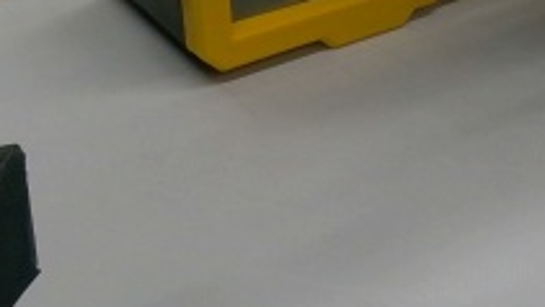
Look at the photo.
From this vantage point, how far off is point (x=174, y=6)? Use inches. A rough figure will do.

11 inches

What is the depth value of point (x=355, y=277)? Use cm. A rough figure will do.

18 centimeters

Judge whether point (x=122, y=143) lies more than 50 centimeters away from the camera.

no

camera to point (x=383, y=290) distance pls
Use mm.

180 millimeters

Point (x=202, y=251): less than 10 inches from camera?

yes

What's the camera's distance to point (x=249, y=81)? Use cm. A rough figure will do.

28 centimeters

